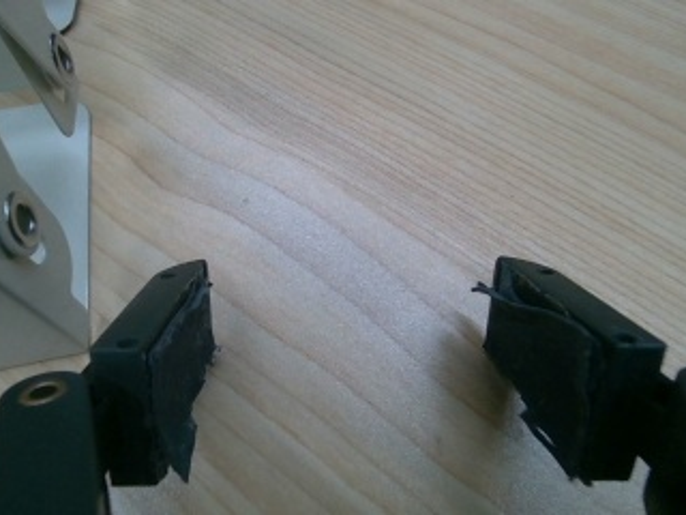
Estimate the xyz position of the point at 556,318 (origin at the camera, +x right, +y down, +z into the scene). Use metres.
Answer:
(0.032, 0.009, 0.073)

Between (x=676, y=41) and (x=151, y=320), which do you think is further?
(x=676, y=41)

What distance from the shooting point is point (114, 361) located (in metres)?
0.059

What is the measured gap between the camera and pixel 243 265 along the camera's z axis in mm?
116

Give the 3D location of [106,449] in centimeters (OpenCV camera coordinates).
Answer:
(-3.2, 2.6, 6.1)

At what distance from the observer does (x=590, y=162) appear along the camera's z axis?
0.139 metres

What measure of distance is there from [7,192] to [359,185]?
0.271ft

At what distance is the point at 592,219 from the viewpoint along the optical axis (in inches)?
5.05

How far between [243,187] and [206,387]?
0.055 meters

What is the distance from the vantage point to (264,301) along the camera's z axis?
111mm

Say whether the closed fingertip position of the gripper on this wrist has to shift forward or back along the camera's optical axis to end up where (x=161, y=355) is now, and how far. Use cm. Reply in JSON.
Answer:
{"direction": "back", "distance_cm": 4.9}

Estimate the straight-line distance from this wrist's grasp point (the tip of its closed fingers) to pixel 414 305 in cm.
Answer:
1.7

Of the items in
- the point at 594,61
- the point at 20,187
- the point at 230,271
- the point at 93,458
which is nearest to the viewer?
the point at 93,458

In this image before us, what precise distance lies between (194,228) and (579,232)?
101mm

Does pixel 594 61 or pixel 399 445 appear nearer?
pixel 399 445

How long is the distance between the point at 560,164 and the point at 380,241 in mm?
59

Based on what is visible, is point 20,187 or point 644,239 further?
point 644,239

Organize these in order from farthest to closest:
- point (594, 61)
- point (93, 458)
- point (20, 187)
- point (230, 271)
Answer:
point (594, 61)
point (230, 271)
point (20, 187)
point (93, 458)

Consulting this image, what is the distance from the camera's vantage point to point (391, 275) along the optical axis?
0.383 feet

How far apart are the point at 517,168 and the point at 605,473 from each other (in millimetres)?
88

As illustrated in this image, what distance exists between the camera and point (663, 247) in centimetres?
12.5

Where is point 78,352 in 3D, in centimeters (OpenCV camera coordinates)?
(-5.8, 2.1, 9.7)

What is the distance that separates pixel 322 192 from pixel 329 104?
0.112ft

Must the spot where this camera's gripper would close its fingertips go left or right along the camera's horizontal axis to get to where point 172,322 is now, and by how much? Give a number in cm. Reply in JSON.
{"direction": "left", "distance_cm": 2.7}

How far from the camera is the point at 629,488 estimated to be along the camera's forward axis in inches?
3.27

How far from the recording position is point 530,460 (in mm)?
98

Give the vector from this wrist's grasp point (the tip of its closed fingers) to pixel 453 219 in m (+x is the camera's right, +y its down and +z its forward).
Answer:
(0.028, -0.016, 0.013)
